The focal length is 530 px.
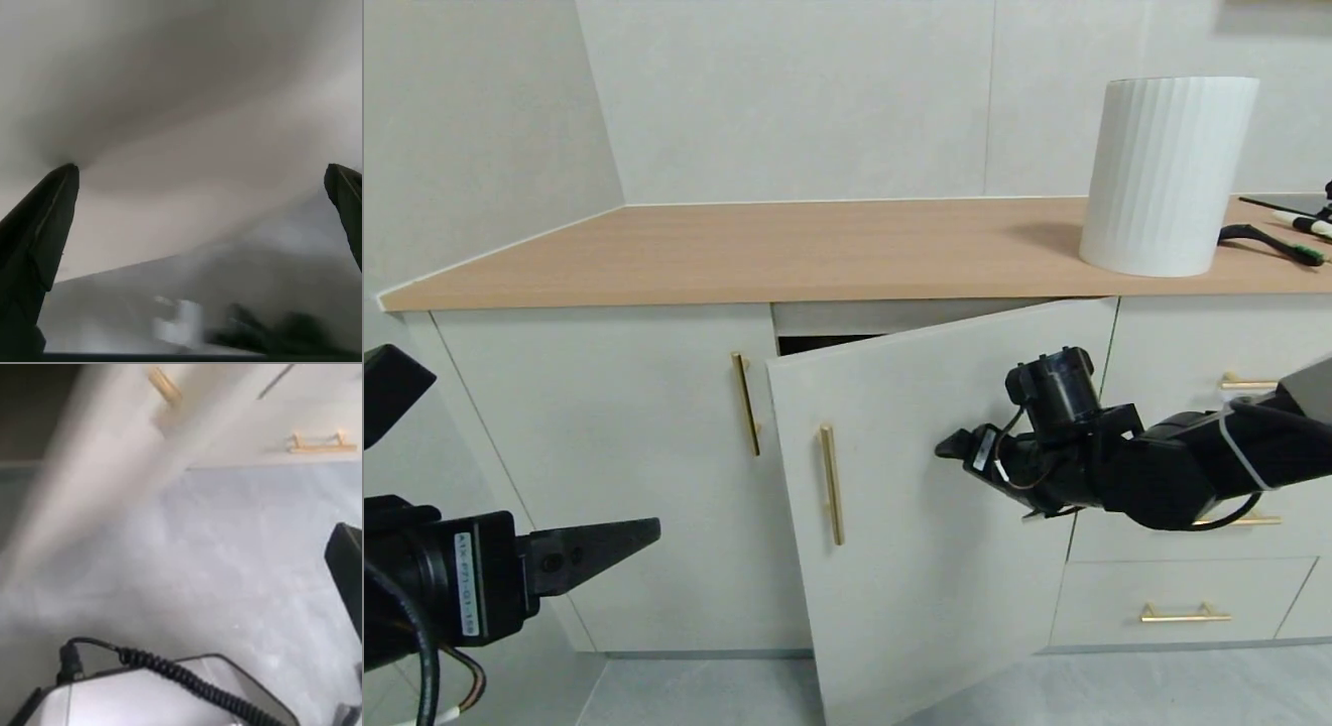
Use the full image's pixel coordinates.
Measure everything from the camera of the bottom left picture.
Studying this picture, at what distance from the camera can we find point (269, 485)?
1.159 meters

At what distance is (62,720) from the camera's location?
0.601 metres

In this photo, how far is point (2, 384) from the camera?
79.0cm

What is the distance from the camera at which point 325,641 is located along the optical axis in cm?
111.0

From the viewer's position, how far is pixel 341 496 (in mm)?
1248

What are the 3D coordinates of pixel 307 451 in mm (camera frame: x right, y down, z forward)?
(212, -161, 977)

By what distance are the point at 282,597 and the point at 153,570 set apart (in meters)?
0.280

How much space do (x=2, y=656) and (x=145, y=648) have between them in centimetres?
25.2

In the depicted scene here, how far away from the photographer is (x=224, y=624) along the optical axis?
1.015m

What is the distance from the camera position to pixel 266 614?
3.492 ft

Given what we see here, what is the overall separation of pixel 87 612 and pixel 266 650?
36.1 cm

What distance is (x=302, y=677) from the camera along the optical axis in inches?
41.64

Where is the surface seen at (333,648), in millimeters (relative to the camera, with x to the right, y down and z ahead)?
(297, 209, 1114)

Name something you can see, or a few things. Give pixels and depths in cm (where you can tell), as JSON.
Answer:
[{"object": "floor", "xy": [260, 596], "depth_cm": 107.1}, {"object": "cabinet door", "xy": [113, 416]}]

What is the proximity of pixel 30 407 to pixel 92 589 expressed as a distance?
320mm
